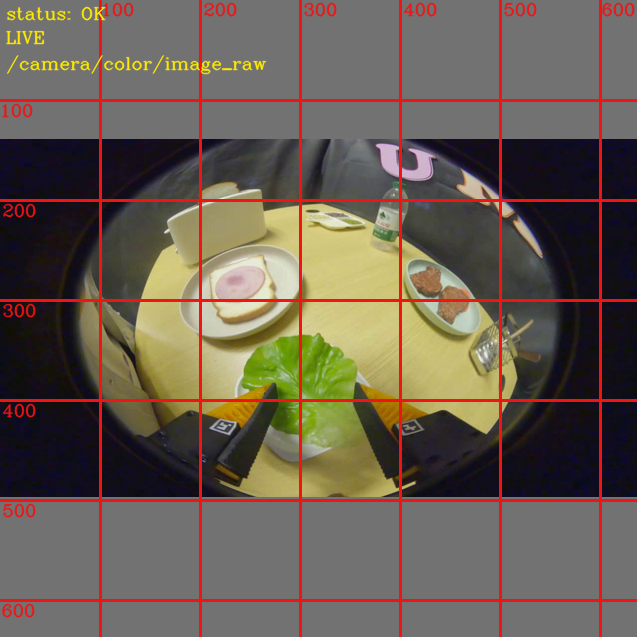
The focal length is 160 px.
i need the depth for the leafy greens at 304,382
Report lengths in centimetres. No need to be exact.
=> 15
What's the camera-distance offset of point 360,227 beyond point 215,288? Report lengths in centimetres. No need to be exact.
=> 21
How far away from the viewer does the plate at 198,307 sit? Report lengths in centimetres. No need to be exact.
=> 21
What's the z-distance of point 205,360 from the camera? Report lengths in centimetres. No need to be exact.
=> 18
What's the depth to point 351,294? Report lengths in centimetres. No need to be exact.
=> 26
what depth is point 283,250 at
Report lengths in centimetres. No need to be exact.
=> 25
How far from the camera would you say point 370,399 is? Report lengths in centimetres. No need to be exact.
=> 11
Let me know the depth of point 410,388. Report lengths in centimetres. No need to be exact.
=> 18
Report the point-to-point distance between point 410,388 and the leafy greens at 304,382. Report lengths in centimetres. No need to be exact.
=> 14
